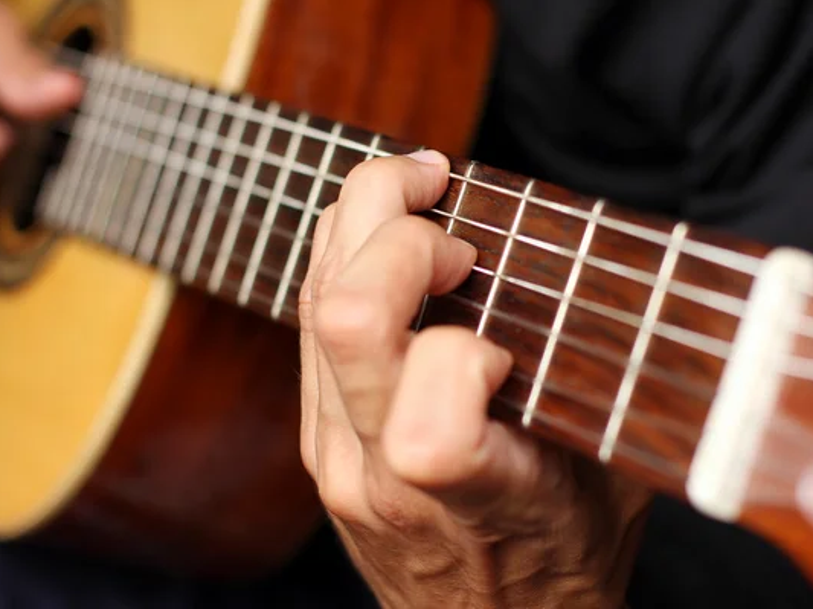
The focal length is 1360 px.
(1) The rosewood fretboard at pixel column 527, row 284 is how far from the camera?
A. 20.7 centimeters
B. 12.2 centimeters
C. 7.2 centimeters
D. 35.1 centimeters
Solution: D
